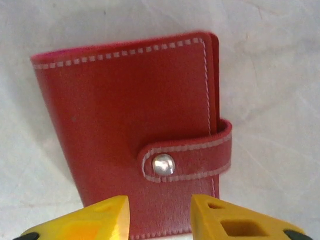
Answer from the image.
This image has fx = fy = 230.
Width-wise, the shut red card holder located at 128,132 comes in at 0.079 m.
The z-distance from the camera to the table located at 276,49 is 0.103 m.
